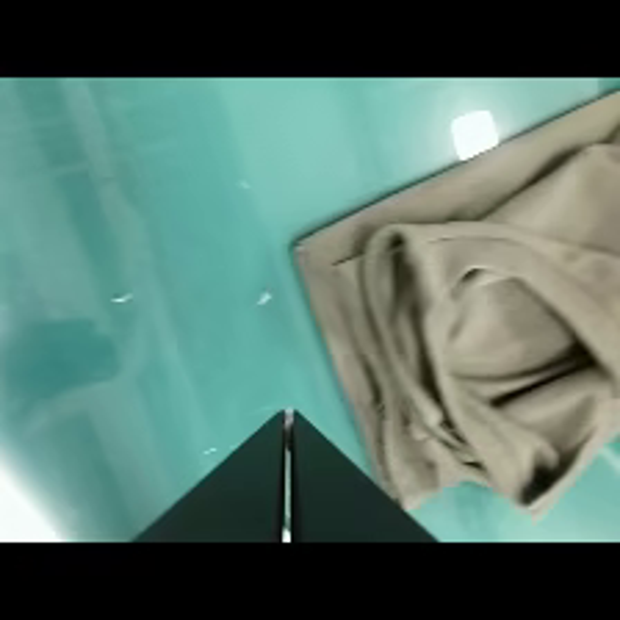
Identify whichever of the surface at (494, 405) and the surface at (120, 189) lies farther from the camera. Reply in plain English.
Answer: The surface at (494, 405), it's more distant.
Distance of the surface at (593, 278) from the lens in cm? A rough figure will do. Reply in plain English.
Answer: The camera is 42 cm from the surface at (593, 278).
What's the camera's distance to the surface at (37, 161) in cm? A rough figure will do. Reply in plain English.
Answer: Its depth is about 32 cm.
Please report the distance between the lens and the surface at (65, 128). [cm] A rough figure will do. Reply in plain English.
Answer: It's roughly 32 cm from the lens.
Please report the distance between the lens and the surface at (560, 405). [cm] A rough figure will do. Reply in plain English.
Answer: Estimated at 43 cm.
What depth would a depth sensor at the camera report for the surface at (131, 485) in cm? A rough figure will do. Reply in plain English.
Answer: Close to 35 cm.
